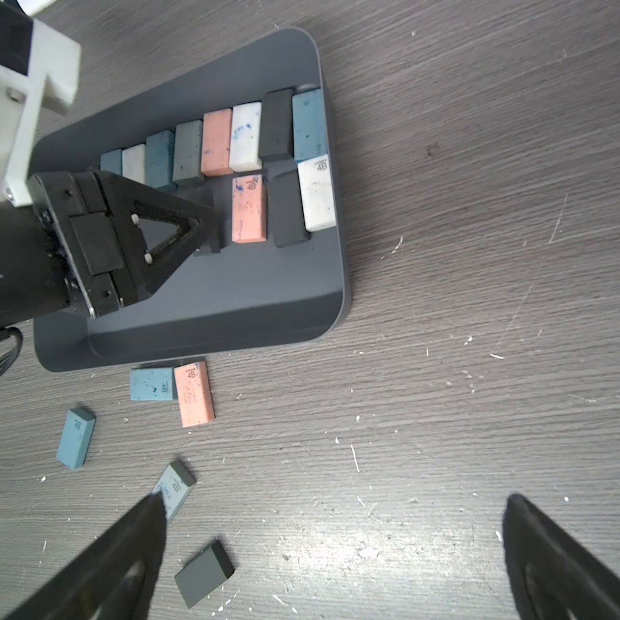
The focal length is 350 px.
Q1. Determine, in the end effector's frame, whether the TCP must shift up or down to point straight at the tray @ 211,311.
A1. Down

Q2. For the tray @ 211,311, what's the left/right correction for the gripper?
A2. Left by 10.6 cm

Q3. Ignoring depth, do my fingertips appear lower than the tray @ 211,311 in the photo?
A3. Yes

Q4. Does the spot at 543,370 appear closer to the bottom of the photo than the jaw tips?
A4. No

